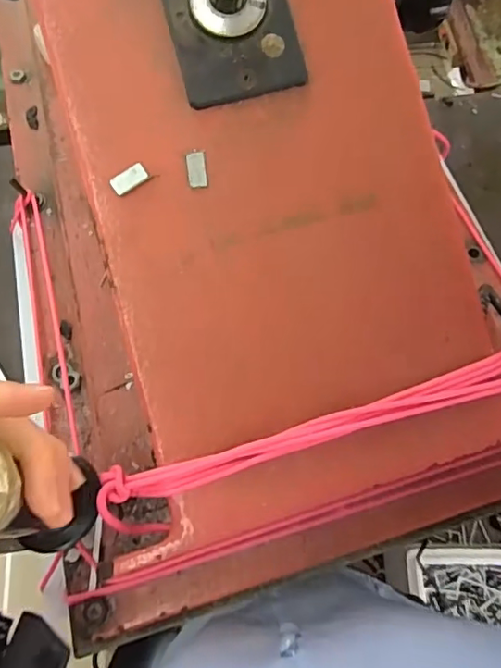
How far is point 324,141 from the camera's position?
28.9 centimetres

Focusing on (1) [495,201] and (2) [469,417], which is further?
(1) [495,201]

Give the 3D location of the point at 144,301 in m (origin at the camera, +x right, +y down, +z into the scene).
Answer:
(-0.060, -0.022, 0.293)

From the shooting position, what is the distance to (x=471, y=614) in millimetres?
1197

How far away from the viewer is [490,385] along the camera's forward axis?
32.1cm

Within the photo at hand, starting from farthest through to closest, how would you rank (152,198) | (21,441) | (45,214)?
1. (45,214)
2. (152,198)
3. (21,441)

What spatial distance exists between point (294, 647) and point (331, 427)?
0.120 m

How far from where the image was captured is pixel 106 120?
27.6cm

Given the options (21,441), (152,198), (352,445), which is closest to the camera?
(21,441)

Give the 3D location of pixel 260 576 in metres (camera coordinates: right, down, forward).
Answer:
(0.005, 0.144, 0.361)

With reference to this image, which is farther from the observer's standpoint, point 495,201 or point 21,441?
point 495,201

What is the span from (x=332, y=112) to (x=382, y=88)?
3.2 centimetres

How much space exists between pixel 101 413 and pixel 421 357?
21.0 cm

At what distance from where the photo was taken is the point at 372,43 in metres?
0.284

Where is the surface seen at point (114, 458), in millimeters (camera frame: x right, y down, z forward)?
(-89, 74, 357)

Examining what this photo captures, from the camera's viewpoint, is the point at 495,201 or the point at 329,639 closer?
the point at 329,639

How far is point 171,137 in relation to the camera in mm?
281

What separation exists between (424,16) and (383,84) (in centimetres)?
10.4

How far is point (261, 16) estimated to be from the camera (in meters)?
0.269

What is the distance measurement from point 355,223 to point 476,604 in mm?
1151

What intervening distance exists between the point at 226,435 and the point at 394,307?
0.119m

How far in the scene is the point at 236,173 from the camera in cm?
28.9

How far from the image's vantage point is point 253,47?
0.900 ft
